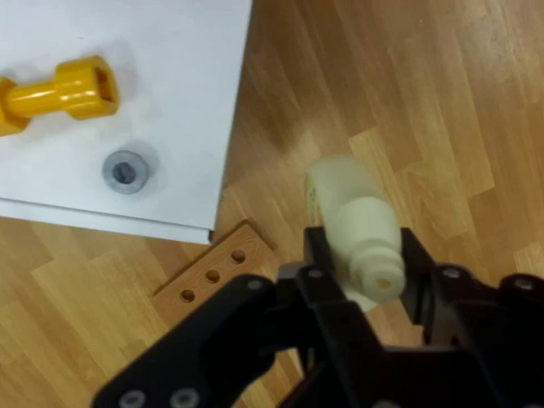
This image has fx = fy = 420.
Point to a yellow bolt, then give the depth in metres.
(36, 98), 0.208 m
How far away does pixel (142, 128) sit from the point where this was shot (metres)?
0.230 m.
Tell me which of pixel (106, 305) and pixel (358, 109) is more distant from the lens.
Pixel (106, 305).
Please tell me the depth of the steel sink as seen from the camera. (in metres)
I can't see the steel sink here.
